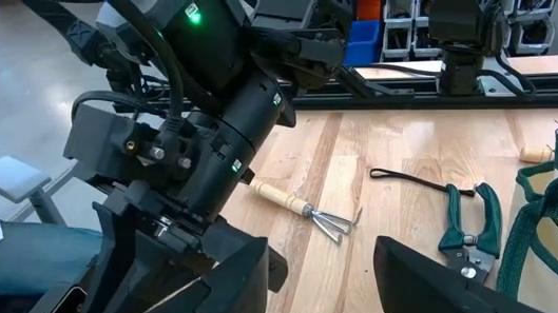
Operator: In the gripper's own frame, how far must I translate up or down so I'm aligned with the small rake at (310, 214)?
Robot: down 10.6 cm
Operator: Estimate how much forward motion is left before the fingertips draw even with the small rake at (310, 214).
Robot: 26.4 cm
